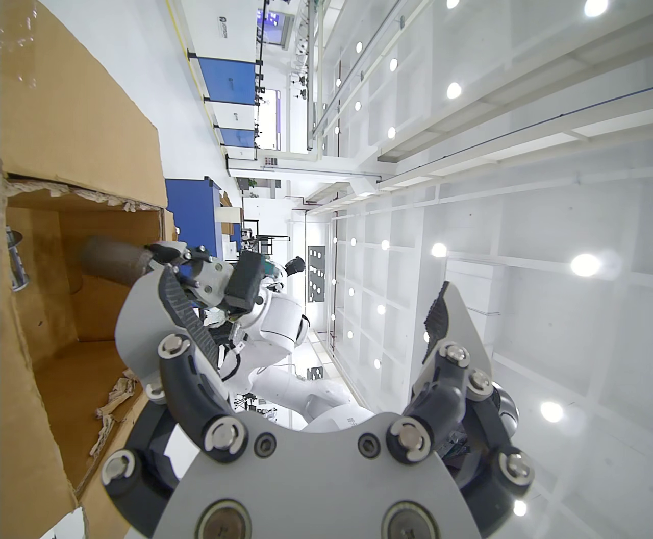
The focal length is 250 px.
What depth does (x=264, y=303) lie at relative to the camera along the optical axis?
0.41m

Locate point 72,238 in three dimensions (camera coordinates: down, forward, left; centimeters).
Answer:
(-6.0, 36.3, 38.7)

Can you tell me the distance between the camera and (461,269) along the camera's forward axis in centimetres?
638.7

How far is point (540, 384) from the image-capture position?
483.8 centimetres

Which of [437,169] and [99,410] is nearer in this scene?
[99,410]

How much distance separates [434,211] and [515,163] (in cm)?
245.0

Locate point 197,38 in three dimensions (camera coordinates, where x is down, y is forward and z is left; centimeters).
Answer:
(-302.8, 289.2, 153.1)

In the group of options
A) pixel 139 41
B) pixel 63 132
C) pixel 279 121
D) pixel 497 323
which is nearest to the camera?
pixel 63 132

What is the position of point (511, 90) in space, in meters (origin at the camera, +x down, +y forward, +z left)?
(-3.607, 4.404, -3.770)

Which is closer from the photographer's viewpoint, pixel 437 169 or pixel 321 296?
pixel 437 169

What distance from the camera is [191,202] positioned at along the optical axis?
3.655 ft

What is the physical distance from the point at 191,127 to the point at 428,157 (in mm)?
6032

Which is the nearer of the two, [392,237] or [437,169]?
[437,169]

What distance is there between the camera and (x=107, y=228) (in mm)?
374

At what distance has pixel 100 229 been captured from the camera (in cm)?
37.2

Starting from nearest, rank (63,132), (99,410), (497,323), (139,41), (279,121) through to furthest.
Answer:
(63,132)
(99,410)
(139,41)
(497,323)
(279,121)

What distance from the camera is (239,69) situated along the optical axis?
11.486 ft

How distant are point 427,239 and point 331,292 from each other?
15.183 feet

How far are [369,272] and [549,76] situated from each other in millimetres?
7055

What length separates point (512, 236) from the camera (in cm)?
536.8

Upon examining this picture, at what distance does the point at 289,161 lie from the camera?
7.14m

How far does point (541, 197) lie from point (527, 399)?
434.8 centimetres

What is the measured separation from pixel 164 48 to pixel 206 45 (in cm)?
86.1
